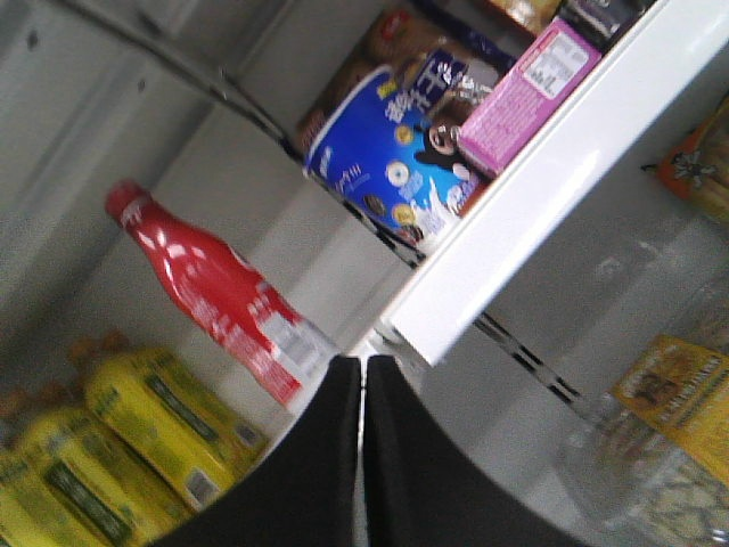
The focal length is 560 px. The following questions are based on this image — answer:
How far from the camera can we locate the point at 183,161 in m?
0.648

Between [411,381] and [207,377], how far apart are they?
45.5cm

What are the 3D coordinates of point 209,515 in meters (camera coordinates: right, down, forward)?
(-0.017, 0.029, 0.063)

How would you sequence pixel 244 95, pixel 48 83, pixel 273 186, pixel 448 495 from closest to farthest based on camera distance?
pixel 448 495
pixel 48 83
pixel 244 95
pixel 273 186

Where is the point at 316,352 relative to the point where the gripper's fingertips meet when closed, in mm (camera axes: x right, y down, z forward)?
(-31, 31, 233)

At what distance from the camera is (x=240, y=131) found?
64.6 cm

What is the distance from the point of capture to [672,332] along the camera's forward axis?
0.557m

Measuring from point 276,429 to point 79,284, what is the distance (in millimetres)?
283

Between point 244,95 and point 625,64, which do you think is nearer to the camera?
point 625,64

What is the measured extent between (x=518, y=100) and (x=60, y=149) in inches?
11.58

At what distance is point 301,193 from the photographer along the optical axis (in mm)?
646

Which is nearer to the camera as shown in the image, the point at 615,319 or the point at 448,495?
the point at 448,495

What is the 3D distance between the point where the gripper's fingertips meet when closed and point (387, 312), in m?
0.147

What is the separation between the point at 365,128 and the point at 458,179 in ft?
0.232

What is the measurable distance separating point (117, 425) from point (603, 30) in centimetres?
52.7

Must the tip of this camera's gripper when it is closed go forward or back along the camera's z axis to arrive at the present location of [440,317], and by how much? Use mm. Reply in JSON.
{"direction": "forward", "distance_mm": 126}

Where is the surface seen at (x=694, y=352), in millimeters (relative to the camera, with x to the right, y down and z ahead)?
(267, 79, 464)

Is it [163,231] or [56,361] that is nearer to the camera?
[163,231]

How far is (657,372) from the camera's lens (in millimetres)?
498

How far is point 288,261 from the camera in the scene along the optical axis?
65.4 cm

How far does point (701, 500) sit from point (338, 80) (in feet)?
1.523

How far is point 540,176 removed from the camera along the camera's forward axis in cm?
23.9

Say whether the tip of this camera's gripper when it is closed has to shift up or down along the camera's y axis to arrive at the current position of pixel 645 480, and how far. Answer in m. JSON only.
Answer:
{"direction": "down", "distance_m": 0.133}

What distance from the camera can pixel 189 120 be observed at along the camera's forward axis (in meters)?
0.594

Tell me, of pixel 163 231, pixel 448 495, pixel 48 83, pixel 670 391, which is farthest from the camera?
pixel 670 391

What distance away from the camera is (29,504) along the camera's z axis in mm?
450

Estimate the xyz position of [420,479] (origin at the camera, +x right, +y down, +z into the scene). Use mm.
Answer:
(7, 29, 73)
